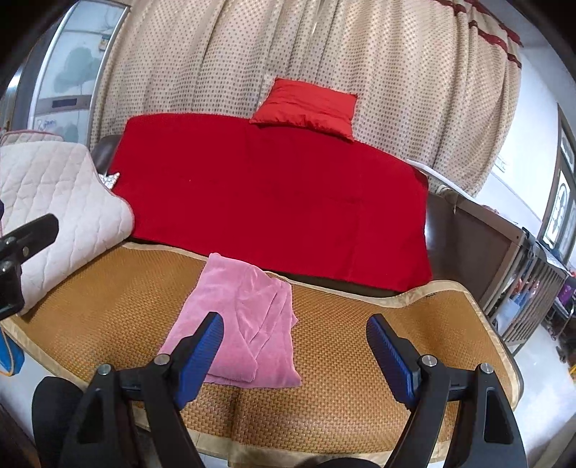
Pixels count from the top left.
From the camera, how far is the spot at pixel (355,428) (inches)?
About 11.8 inches.
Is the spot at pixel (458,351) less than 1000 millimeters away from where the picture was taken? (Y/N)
Y
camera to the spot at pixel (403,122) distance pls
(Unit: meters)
It's 0.862 meters away.
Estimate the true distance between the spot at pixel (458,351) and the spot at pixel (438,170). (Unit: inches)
About 38.1 inches, straight-line.
